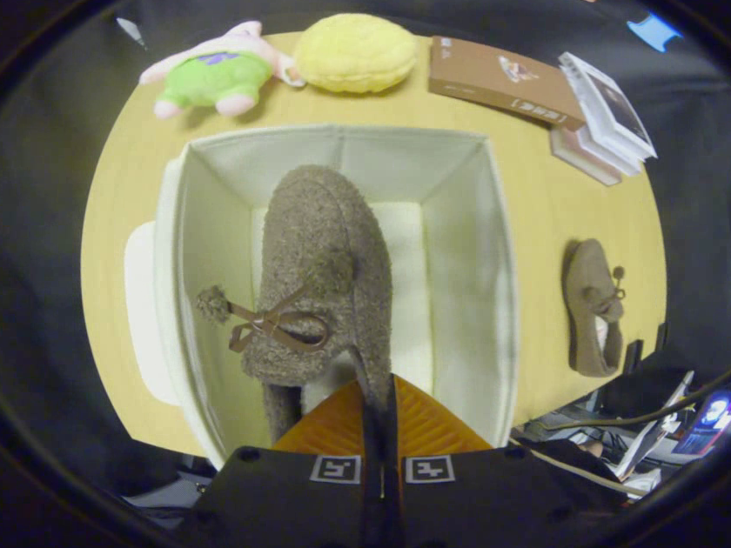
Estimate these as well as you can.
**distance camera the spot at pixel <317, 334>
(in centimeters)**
I'd say 10.6 cm.

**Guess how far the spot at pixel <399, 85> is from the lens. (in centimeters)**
Depth: 33.2 cm.

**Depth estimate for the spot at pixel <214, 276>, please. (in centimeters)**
About 18.5 cm from the camera.

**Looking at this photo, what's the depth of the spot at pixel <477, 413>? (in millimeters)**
It's roughly 179 mm from the lens.

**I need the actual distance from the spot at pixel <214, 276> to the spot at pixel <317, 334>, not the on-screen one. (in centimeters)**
Roughly 12.2 cm.

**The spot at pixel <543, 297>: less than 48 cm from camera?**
Yes.

